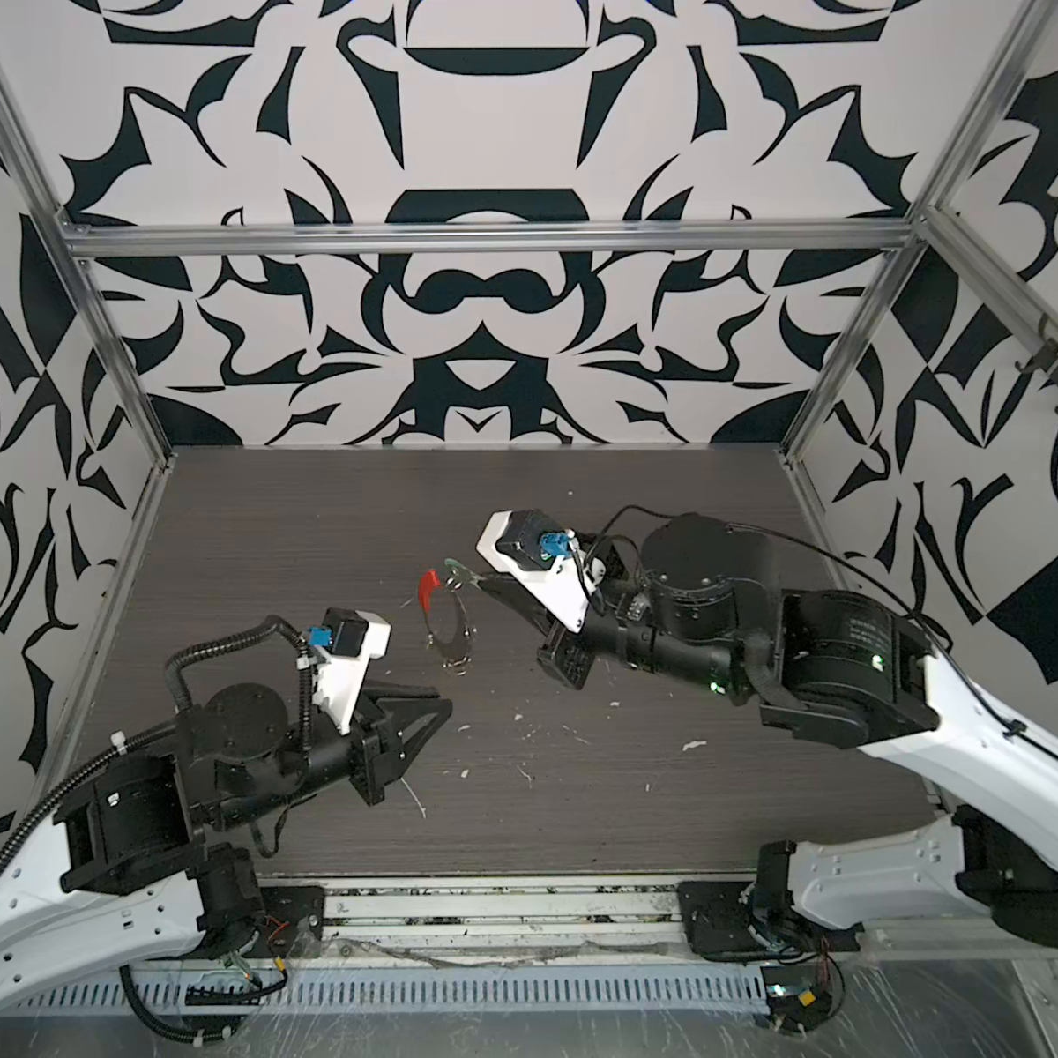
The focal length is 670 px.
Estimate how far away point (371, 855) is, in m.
0.808
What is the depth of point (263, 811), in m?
0.498
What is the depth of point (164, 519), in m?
1.199
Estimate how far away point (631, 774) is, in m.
0.858
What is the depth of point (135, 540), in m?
1.165
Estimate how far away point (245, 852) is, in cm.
69.2
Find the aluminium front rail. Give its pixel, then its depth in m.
(623, 912), 0.765 m
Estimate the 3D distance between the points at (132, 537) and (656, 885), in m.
0.974
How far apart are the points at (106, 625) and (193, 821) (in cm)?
69.6
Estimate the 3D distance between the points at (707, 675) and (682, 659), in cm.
1.7
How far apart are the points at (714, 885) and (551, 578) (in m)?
0.580
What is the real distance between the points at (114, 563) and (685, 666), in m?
1.010
